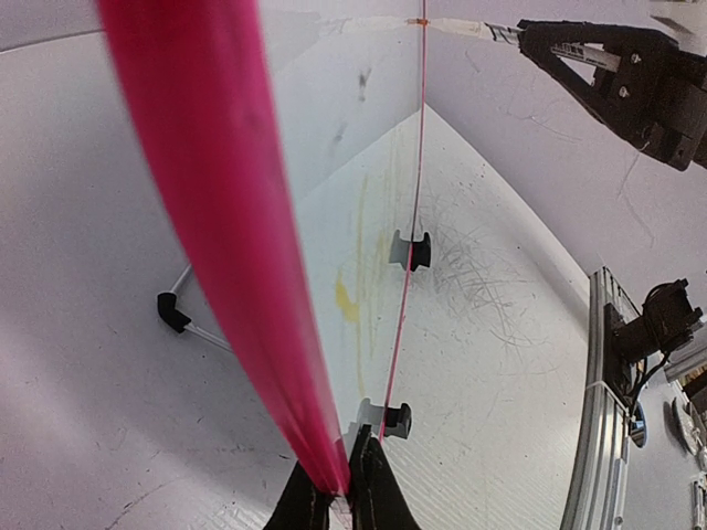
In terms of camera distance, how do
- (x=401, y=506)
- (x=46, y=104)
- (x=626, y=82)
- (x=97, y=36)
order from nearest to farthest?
(x=401, y=506), (x=626, y=82), (x=46, y=104), (x=97, y=36)

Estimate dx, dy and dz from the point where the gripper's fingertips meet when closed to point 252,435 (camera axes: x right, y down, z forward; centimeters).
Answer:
(-5.2, 4.8, 9.8)

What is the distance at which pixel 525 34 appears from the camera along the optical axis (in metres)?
0.164

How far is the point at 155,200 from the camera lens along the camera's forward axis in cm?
24.2

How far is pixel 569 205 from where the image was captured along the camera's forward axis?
59.1cm

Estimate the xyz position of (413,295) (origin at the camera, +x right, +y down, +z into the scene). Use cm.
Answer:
(6.1, 3.2, 32.2)

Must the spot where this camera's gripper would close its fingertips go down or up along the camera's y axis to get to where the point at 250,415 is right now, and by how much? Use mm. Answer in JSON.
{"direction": "down", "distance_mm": 38}

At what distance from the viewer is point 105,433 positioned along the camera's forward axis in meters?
0.150

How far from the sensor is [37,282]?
0.551ft

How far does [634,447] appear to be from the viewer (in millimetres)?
364

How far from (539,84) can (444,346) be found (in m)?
0.485

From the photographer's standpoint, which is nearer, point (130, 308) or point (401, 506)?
point (401, 506)

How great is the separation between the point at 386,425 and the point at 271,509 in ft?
0.274

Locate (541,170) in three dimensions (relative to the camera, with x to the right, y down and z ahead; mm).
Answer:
(349, -154, 590)

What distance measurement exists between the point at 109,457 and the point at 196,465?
0.046m

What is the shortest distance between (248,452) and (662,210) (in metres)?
0.709

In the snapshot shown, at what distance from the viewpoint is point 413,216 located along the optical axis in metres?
0.387

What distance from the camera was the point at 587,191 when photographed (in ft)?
1.835

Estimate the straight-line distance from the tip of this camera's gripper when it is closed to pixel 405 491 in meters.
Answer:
0.163

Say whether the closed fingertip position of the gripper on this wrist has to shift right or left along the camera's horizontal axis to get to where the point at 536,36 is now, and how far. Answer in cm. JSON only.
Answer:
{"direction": "right", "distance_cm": 10.4}

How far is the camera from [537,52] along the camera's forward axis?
0.166m

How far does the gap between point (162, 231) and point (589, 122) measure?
2.061 feet

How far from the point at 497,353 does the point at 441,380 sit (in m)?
0.091

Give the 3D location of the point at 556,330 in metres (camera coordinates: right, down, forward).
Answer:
(0.272, 0.093, 0.424)

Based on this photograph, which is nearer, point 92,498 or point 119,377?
point 92,498

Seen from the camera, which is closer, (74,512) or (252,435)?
(74,512)

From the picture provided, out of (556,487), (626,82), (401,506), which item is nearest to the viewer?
(401,506)
